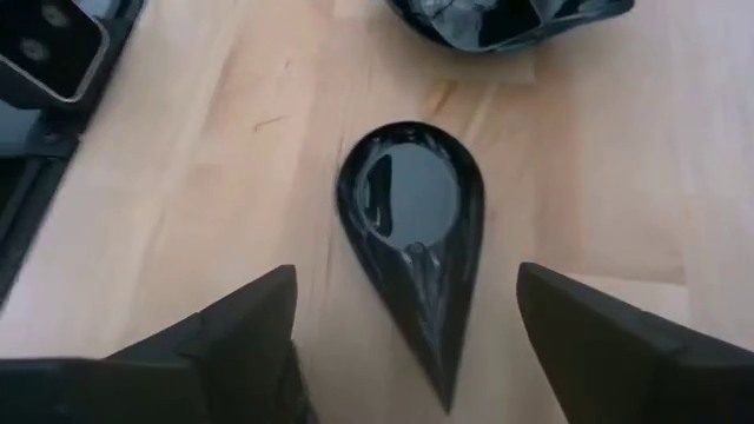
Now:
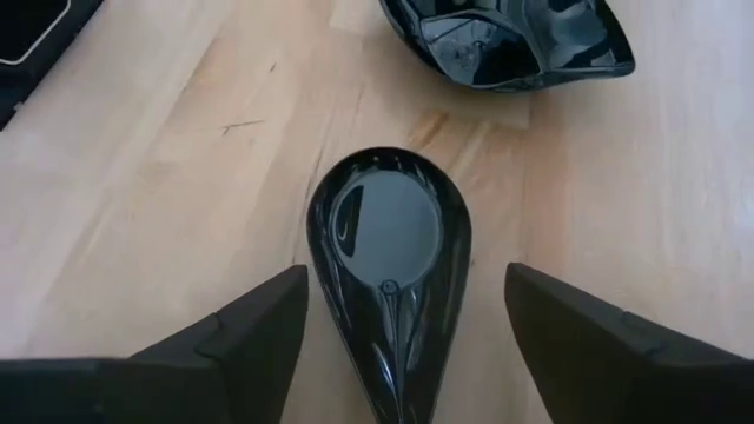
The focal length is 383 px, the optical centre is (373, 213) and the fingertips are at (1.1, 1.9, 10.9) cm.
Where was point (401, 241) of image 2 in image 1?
[422, 204]
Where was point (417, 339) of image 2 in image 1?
[443, 300]
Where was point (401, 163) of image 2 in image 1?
[413, 134]
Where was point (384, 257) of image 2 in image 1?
[408, 221]
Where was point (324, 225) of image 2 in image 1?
[350, 199]
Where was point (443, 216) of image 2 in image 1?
[458, 177]
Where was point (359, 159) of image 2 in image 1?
[376, 137]
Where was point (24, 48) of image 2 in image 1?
[75, 86]
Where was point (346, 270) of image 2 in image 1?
[375, 236]
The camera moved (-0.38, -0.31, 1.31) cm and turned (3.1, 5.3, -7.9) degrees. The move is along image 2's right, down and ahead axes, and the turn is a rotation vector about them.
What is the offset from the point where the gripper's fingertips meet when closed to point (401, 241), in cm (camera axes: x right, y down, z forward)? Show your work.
Match in image 1: (422, 204)
Lens distortion: small
With the camera's turn undone = (422, 204) rotated by (-3.1, -5.3, 7.9) degrees = (386, 229)
Shift in x = 386 - 401 = -15 px
Pixels from centre = 386 - 373 = 13 px
Depth = (focal length * move right - pixels from centre * move ahead) / shift = (383 * (-0.38) - 13 * 1.31) / (-15) = (-145.54 - 17.03) / (-15) = -162.57 / (-15) = 10.8 cm
Right of the camera = (x - centre x) * depth / focal length = (401 - 373) * 10.8 / 383 = 0.8 cm
Down from the camera = (y - centre y) * depth / focal length = (241 - 213) * 10.8 / 383 = 0.8 cm
From the fingertips = (right, down, depth) - fingertips = (0.8, 0.8, 10.8) - (1.1, 1.9, 10.9) = (-0.3, -1.1, -0.1) cm
If I closed now, would that point be between the fingertips? yes
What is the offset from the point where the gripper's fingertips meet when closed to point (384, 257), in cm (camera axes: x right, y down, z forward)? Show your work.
Match in image 1: (408, 221)
Lens distortion: small
With the camera's turn undone = (408, 221) rotated by (-3.1, -5.3, 7.9) degrees = (370, 244)
Shift in x = 370 - 384 = -14 px
Pixels from centre = 370 - 373 = -3 px
Depth = (focal length * move right - pixels from centre * move ahead) / shift = (383 * (-0.38) - (-3) * 1.31) / (-14) = (-145.54 - (-3.93)) / (-14) = -141.61 / (-14) = 10.1 cm
Right of the camera = (x - centre x) * depth / focal length = (384 - 373) * 10.1 / 383 = 0.3 cm
Down from the camera = (y - centre y) * depth / focal length = (257 - 213) * 10.1 / 383 = 1.2 cm
From the fingertips = (right, down, depth) - fingertips = (0.3, 1.2, 10.1) - (1.1, 1.9, 10.9) = (-0.8, -0.7, -0.8) cm
If I closed now, would that point be between the fingertips? yes
